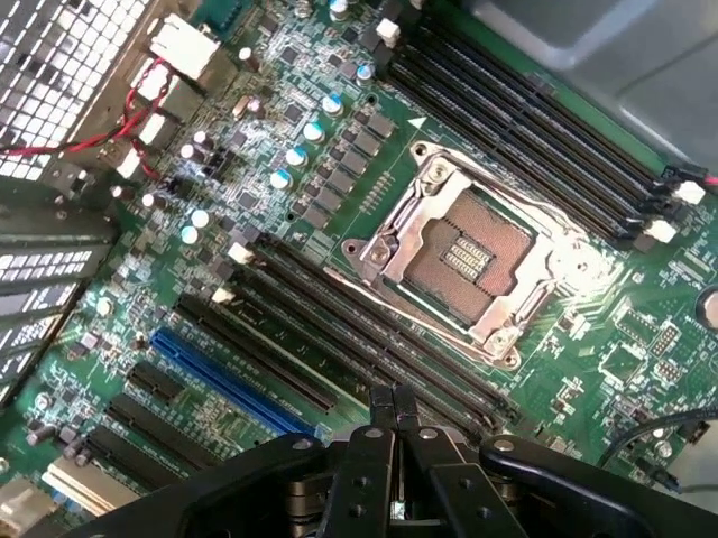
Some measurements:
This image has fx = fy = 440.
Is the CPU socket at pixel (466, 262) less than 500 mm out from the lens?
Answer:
yes
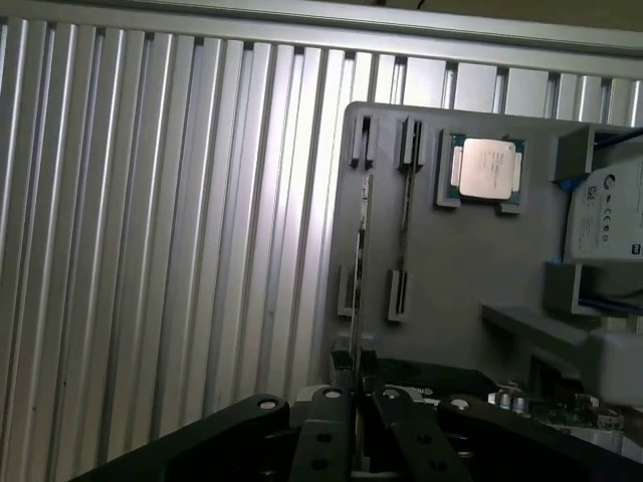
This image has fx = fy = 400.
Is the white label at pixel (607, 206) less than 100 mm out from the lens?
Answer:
no
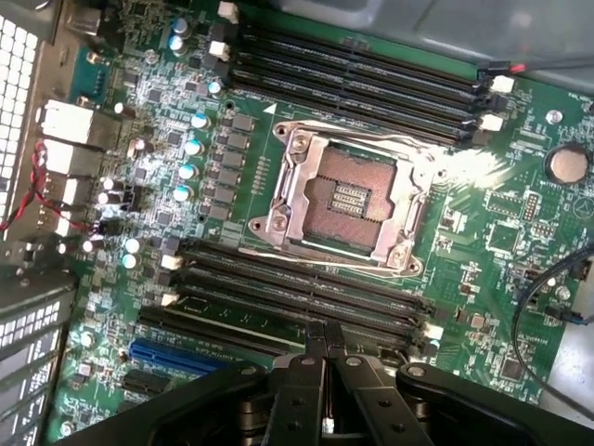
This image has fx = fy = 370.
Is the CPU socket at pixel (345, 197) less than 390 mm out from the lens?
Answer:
yes
